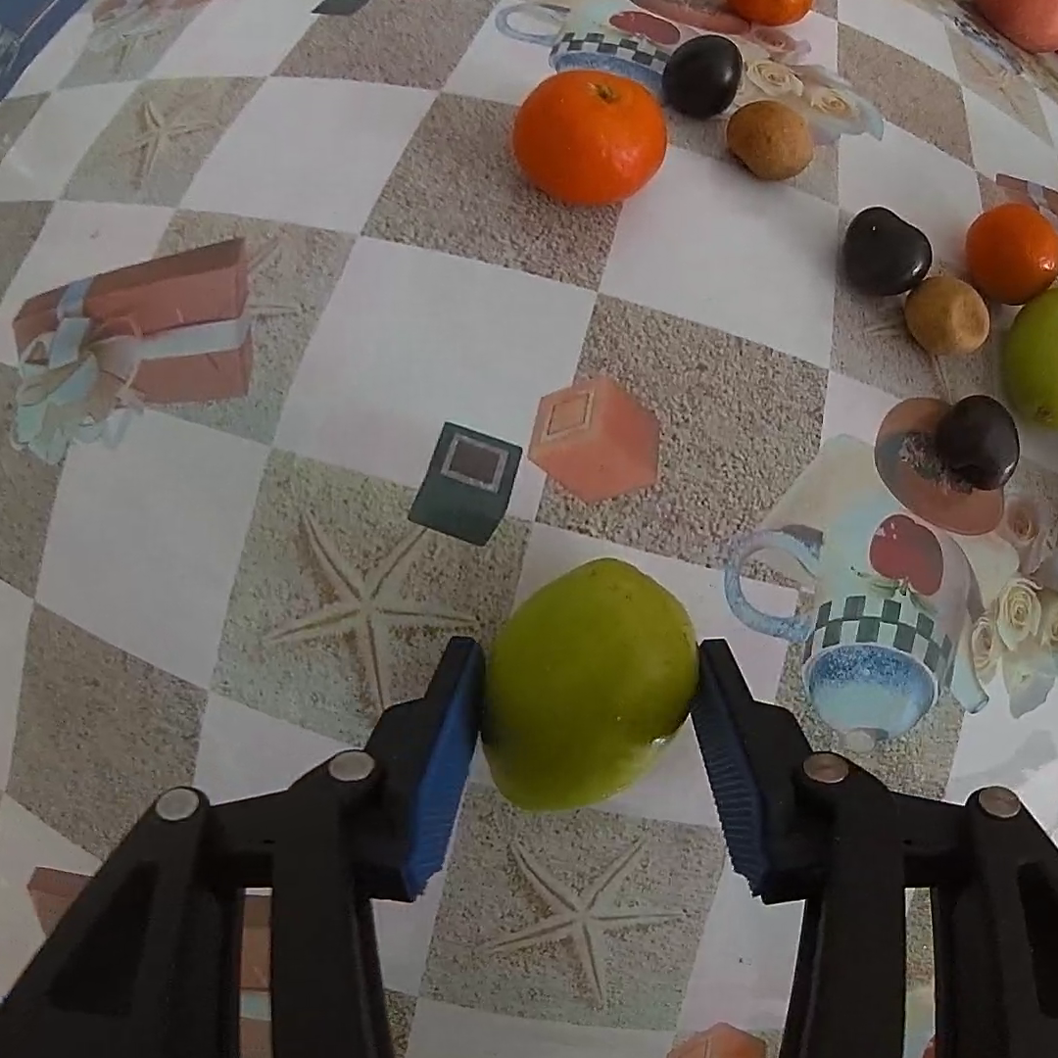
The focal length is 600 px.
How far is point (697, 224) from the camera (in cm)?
15.4
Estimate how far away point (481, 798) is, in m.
0.121
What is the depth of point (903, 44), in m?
0.187
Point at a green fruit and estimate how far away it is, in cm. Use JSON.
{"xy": [586, 687], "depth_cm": 9.6}
